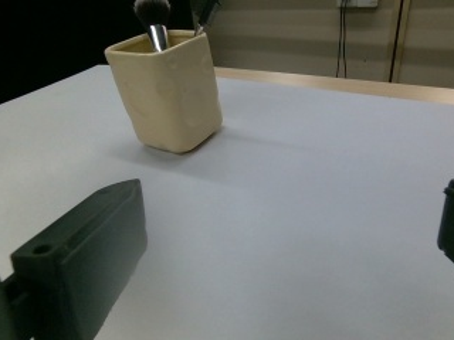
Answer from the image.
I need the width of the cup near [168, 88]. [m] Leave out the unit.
0.096
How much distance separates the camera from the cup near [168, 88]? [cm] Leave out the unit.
28.3
